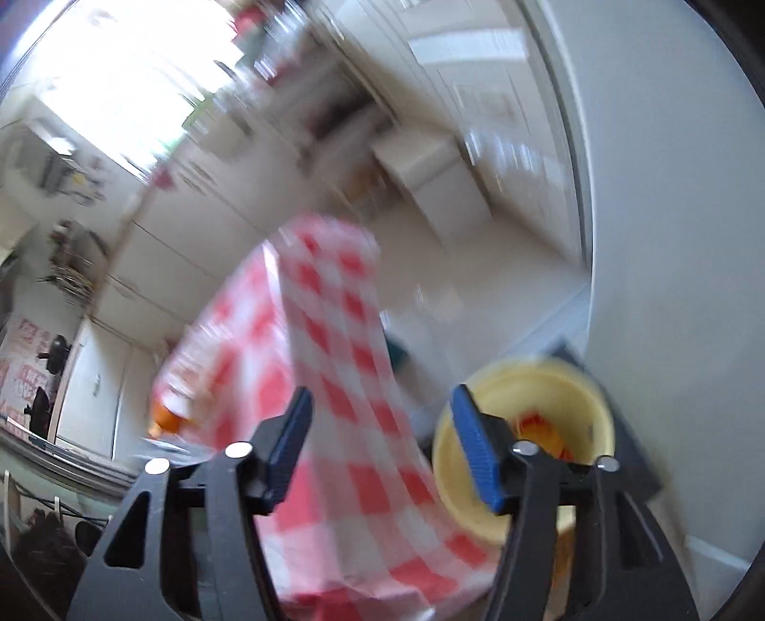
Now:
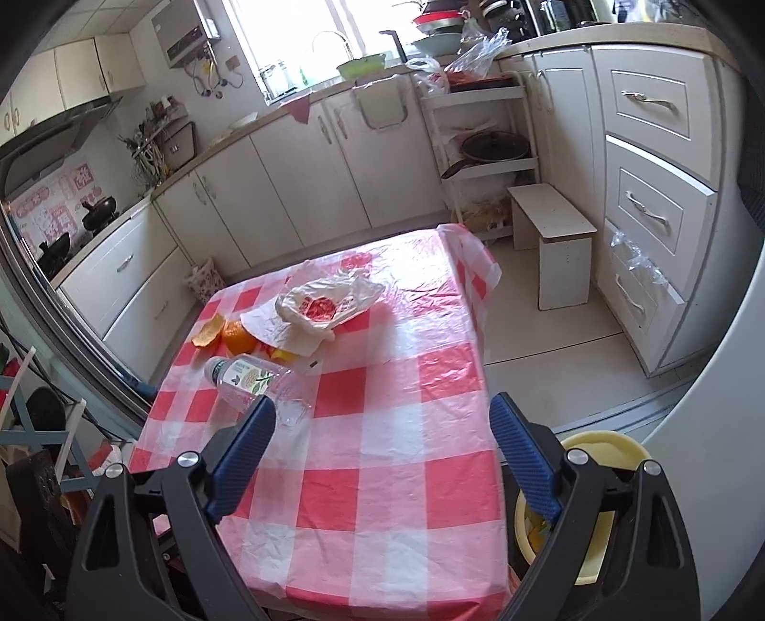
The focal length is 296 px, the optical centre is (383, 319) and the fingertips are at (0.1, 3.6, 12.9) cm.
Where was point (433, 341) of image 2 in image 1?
[267, 370]
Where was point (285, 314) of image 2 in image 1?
[175, 392]
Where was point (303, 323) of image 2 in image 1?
[187, 394]
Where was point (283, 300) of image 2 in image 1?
[172, 380]
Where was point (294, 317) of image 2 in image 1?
[180, 392]
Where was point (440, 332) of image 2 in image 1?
[270, 359]
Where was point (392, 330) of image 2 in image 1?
[245, 370]
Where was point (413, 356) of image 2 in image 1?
[257, 389]
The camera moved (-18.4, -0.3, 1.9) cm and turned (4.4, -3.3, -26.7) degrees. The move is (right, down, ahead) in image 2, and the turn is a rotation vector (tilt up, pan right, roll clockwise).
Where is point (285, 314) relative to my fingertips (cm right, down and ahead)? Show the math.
Match in image 1: (175, 392)
Lens distortion: too large to triangulate
Estimated depth ≈ 33.2 cm
Right of the camera ≈ -11.4 cm
Down from the camera ≈ -0.6 cm
Offset = (right, down, depth) - fingertips = (-11.4, -0.6, 33.2) - (0.1, 3.6, 12.9) = (-11.5, -4.2, 20.3) cm
Is that point where the fingertips would close? no
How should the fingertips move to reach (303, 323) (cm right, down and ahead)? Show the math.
Match in image 1: (187, 394)
Lens distortion: too large to triangulate
Estimated depth ≈ 32.2 cm
Right of the camera ≈ -8.9 cm
Down from the camera ≈ 0.4 cm
Offset = (right, down, depth) - fingertips = (-8.9, 0.4, 32.2) - (0.1, 3.6, 12.9) = (-9.0, -3.2, 19.3) cm
Is that point where the fingertips would close? no
